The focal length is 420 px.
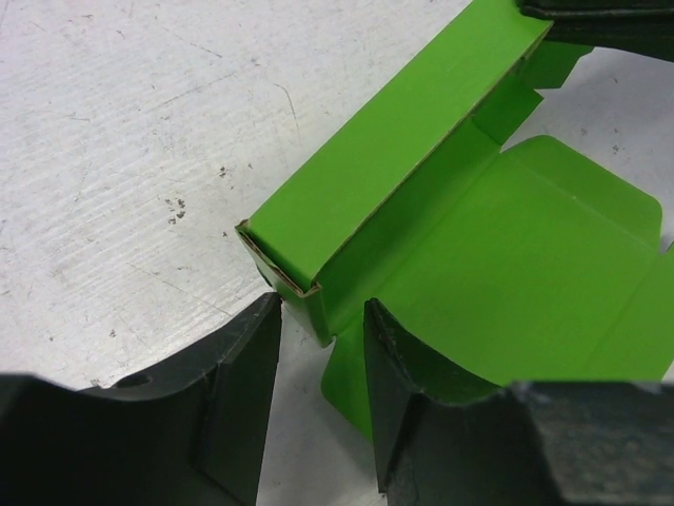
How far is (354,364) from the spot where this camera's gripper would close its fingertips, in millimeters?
34

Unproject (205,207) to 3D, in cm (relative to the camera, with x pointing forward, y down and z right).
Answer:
(17.8, -2.2, -5.5)

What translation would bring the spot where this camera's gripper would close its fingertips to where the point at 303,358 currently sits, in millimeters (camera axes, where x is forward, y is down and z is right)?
(18, 24, -8)

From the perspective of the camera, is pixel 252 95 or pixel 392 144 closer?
pixel 392 144

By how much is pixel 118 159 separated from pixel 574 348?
0.210 meters

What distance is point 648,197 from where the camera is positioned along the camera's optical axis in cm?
19.2

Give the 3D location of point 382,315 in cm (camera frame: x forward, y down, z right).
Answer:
(11.9, 1.7, 1.4)

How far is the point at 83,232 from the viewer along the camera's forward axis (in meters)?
0.170

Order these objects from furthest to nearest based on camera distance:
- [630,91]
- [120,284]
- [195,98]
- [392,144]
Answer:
[630,91] > [195,98] > [120,284] > [392,144]

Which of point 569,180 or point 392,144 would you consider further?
point 569,180

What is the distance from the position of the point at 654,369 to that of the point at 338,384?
5.09 inches

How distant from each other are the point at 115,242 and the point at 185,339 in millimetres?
50

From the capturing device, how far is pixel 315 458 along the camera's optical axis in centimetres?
16.0

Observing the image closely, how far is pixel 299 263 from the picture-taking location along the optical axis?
100mm

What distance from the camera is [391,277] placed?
177 millimetres

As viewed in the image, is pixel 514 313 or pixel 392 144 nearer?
pixel 392 144

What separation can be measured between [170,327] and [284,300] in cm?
5.5

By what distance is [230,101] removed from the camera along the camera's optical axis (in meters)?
0.190

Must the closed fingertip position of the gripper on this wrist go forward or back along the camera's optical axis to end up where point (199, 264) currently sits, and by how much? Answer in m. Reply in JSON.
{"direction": "forward", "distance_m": 0.023}

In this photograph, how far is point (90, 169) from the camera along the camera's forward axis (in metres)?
0.177

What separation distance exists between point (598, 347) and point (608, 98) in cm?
12.9

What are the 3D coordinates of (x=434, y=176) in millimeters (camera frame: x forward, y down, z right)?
(181, -35, 43)

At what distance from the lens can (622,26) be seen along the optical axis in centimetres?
12.4

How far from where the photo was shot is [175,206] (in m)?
0.177

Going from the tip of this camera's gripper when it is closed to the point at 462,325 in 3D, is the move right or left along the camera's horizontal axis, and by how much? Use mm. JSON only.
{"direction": "right", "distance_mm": 59}

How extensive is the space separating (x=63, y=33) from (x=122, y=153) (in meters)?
0.068

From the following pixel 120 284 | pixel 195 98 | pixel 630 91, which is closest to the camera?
pixel 120 284
